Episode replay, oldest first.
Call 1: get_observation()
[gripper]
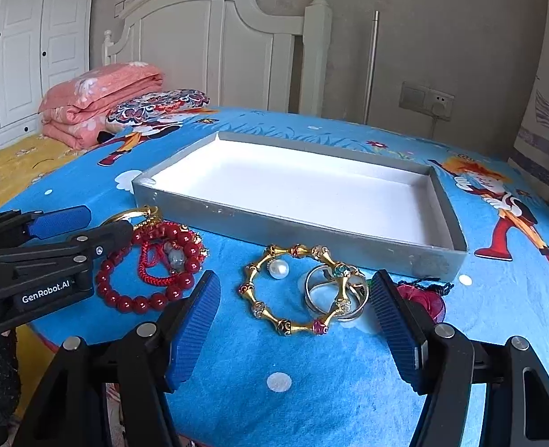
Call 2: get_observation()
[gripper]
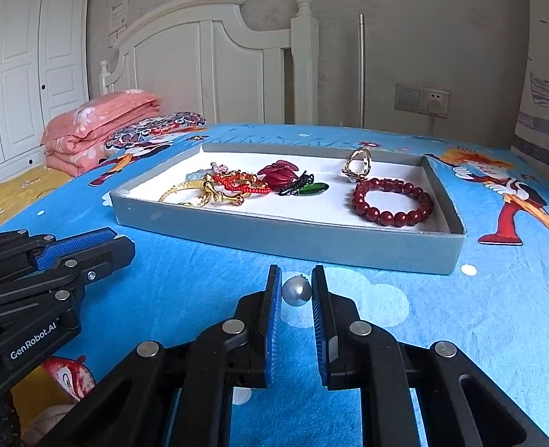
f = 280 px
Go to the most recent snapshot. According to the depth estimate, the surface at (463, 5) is 46.9 cm from the camera.
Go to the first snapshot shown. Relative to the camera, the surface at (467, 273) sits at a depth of 18.8 cm.
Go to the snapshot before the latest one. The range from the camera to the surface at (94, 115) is 89.5 cm.
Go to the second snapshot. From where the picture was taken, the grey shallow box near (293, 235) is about 17.5 cm away.
